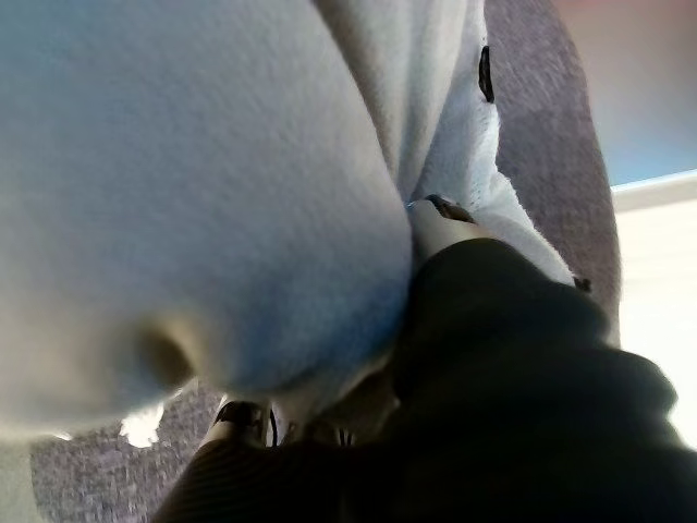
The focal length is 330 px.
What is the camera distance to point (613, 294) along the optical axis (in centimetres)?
47.4

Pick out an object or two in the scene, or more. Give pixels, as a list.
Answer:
- cushion (186,185)

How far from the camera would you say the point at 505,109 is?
52.3 cm
